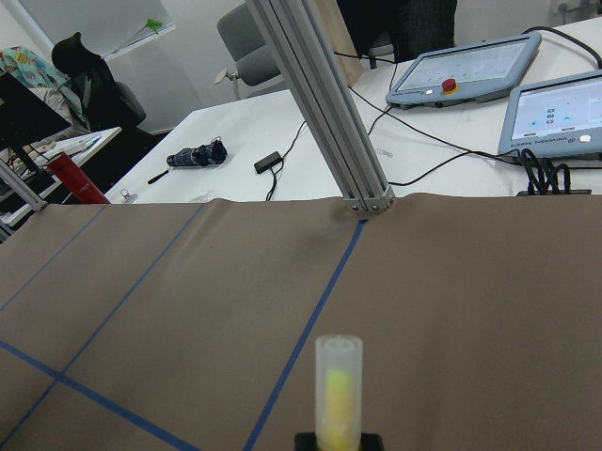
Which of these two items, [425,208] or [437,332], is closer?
[437,332]

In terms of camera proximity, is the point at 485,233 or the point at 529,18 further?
the point at 529,18

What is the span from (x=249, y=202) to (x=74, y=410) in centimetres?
42.6

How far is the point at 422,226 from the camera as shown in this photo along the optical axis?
1.840 feet

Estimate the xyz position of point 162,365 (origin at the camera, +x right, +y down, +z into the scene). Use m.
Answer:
(-0.190, 0.193, 0.592)

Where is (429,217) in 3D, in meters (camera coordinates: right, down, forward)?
(0.167, -0.008, 0.566)

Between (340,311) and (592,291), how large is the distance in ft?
0.838

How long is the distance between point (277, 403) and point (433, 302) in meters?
0.201

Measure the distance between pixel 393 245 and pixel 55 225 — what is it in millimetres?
1036

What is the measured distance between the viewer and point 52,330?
2.606 ft

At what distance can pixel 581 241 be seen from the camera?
1.457ft

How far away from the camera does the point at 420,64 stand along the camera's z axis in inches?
43.07

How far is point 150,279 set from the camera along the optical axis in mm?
771

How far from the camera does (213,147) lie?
49.66 inches

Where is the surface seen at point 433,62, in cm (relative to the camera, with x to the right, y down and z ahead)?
(32.6, -40.0, 107.2)

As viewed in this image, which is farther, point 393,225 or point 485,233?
point 393,225

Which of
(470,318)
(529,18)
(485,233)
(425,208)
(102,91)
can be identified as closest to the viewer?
(470,318)

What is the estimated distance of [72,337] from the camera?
74.7cm

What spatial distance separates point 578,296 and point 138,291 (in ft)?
2.131

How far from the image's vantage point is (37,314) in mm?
868

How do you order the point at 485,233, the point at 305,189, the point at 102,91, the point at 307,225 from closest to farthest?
1. the point at 485,233
2. the point at 307,225
3. the point at 305,189
4. the point at 102,91

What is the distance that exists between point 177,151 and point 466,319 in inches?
51.08

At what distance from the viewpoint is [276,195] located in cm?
100.4
